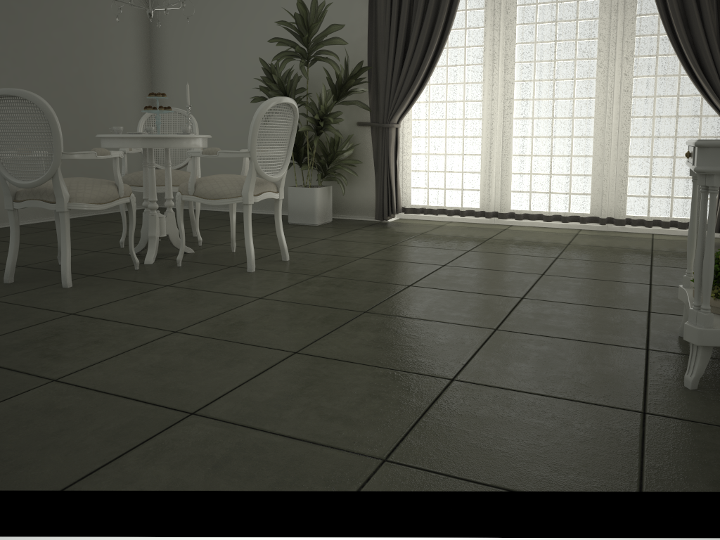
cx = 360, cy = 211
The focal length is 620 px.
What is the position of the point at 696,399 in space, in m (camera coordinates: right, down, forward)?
(1.05, 0.59, 1.94)

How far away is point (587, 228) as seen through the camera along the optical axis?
18.2 ft

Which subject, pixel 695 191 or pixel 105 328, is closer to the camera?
pixel 695 191

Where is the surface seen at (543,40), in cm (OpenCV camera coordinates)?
(156, -145, 525)

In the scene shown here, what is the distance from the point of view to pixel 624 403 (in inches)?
74.8

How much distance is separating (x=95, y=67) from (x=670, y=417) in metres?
6.34

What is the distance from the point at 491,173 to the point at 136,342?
3.80 metres

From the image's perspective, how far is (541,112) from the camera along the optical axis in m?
5.33

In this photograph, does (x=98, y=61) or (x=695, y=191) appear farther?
(x=98, y=61)

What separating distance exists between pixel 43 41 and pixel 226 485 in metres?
5.73

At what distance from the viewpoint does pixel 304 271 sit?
3785 mm

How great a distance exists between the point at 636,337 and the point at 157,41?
626 centimetres

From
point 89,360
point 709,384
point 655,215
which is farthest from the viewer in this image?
point 655,215

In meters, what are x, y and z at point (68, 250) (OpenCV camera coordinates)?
(-1.59, 0.21, 3.39)

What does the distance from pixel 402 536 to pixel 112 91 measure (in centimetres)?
634

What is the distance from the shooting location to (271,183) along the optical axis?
3995 millimetres

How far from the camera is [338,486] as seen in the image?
4.74 feet

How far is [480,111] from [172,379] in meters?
4.11

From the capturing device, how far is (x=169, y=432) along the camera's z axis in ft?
5.60

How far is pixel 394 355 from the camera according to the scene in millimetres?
2322

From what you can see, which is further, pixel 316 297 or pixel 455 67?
pixel 455 67

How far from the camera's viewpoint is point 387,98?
224 inches

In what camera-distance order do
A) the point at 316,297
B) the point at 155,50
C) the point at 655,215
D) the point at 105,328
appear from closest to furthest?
1. the point at 105,328
2. the point at 316,297
3. the point at 655,215
4. the point at 155,50
